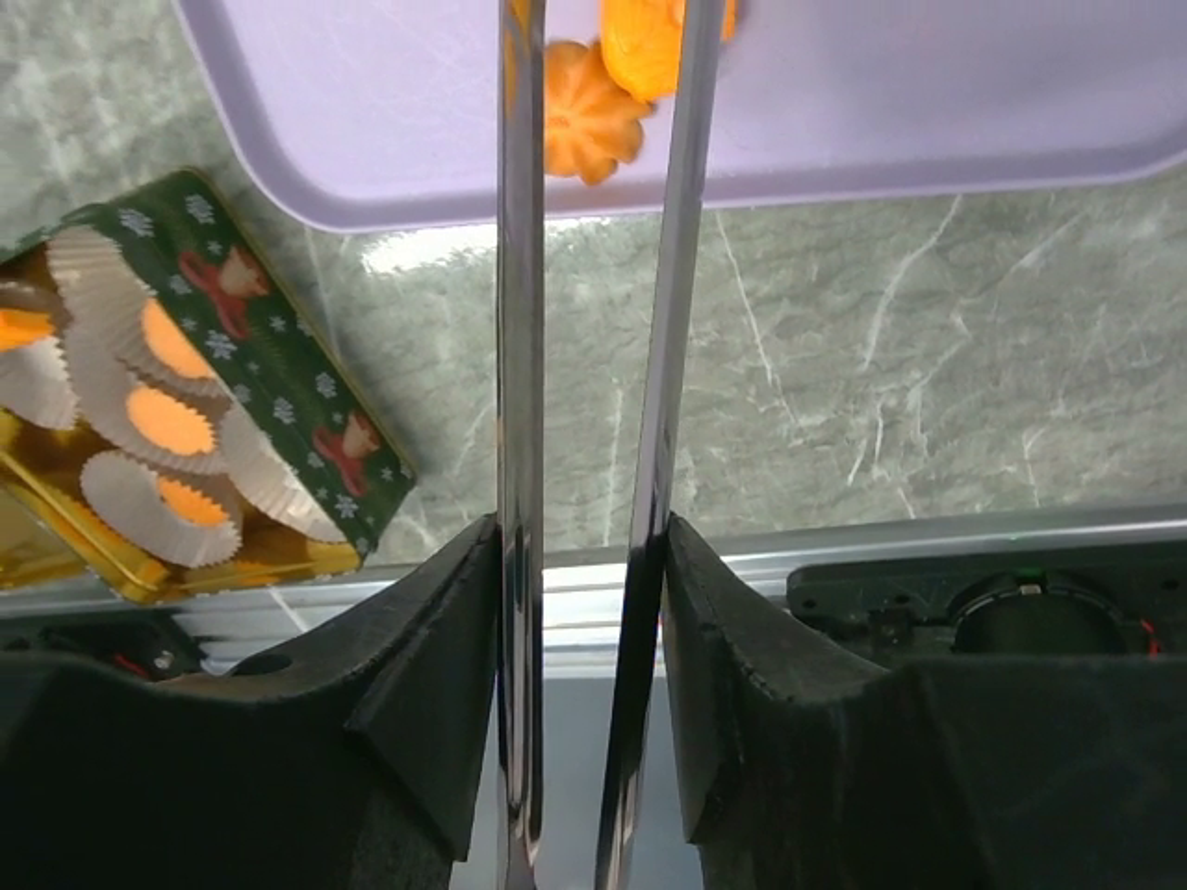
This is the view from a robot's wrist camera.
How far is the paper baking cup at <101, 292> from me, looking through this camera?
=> 0.290 m
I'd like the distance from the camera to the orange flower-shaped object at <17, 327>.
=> 0.311 m
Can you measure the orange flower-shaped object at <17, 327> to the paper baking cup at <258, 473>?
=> 0.115 m
